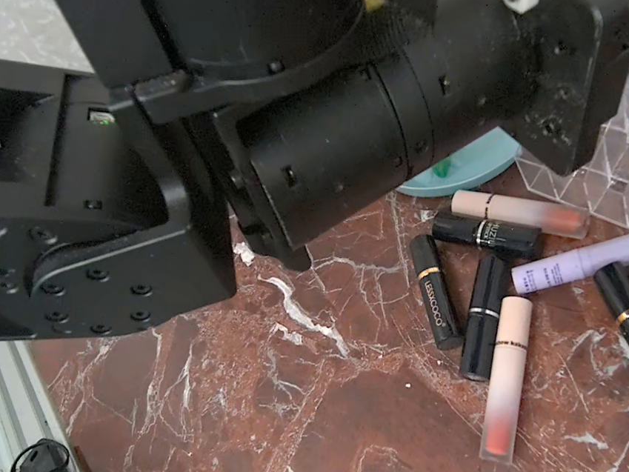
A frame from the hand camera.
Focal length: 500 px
From the lens, the surface at column 40, row 143 is about 164 mm away.
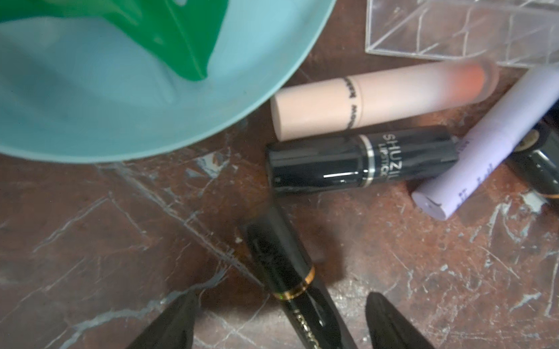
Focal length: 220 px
From the lens, the surface at column 528, row 155 is about 101 mm away.
